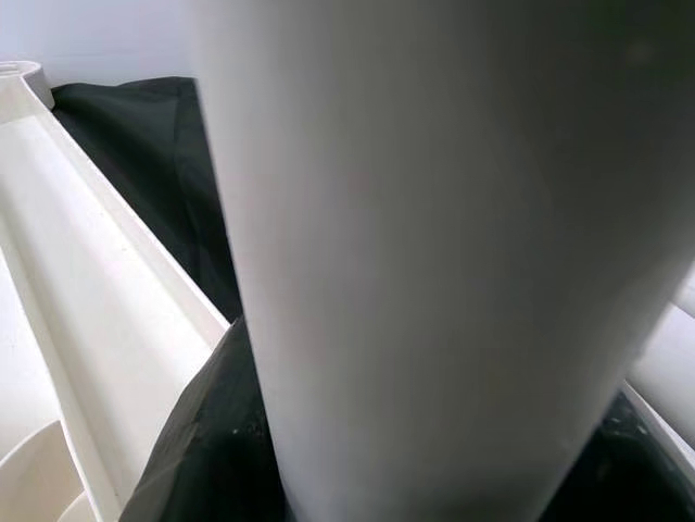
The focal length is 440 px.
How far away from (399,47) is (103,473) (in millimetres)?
158

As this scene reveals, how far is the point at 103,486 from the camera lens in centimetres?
13.6

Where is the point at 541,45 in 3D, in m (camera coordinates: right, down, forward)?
(0.017, -0.018, 0.038)

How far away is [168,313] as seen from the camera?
21.3 cm

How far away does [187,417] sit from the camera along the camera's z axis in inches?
2.40

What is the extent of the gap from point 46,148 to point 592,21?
0.439 meters

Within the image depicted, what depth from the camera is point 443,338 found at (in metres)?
0.052

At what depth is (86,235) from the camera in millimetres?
268

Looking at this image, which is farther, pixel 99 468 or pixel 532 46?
pixel 99 468

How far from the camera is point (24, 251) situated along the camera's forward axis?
0.255 meters

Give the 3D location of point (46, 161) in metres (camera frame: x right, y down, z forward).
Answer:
(-0.240, -0.074, 0.350)

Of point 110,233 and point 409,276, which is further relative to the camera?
point 110,233

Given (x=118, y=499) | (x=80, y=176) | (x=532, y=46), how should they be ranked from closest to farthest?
(x=532, y=46)
(x=118, y=499)
(x=80, y=176)

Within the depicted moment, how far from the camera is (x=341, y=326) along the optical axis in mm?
55

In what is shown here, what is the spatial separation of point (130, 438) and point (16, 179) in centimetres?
27.2

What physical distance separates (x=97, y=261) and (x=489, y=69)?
0.259 meters

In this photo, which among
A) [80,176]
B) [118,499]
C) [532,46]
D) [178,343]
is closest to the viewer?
[532,46]

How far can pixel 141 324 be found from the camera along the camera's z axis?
0.207 meters

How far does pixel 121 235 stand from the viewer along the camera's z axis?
0.268m

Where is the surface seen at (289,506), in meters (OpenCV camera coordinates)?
(-0.008, 0.037, 0.064)

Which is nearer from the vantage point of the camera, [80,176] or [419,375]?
[419,375]

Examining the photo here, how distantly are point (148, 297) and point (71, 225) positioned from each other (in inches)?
3.93
